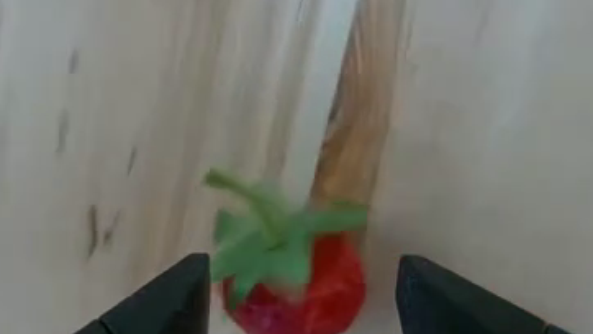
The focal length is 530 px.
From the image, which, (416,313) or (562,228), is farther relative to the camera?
(562,228)

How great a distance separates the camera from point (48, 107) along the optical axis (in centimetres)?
13.1

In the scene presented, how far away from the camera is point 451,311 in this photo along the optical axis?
83 millimetres

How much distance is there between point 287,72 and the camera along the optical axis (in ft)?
0.436

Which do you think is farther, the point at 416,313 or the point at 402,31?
the point at 402,31

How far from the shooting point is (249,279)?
10.8cm

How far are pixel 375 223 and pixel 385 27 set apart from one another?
0.049 m

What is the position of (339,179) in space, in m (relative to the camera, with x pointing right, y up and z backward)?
(0.011, -0.003, -0.135)

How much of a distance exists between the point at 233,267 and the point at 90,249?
0.046 m

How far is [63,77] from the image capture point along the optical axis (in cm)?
13.0

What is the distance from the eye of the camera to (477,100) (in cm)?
13.5

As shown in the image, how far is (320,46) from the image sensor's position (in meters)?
0.133

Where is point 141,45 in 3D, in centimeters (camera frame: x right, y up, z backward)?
(-3.9, 3.0, -13.1)

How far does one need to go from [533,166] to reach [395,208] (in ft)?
0.118

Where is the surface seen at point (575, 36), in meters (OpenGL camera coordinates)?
(0.068, 0.032, -0.135)

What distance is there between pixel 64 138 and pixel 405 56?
0.088 meters

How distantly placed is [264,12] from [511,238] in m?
0.085

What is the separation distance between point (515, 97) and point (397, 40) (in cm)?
3.3

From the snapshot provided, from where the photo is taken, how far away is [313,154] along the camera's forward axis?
0.441ft

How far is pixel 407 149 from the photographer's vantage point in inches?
5.33

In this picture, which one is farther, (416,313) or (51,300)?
(51,300)
